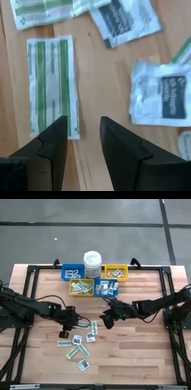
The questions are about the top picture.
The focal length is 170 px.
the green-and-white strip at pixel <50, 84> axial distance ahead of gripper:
1.8 in
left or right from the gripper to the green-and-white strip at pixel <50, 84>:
Left
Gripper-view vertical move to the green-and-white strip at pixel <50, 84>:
Up
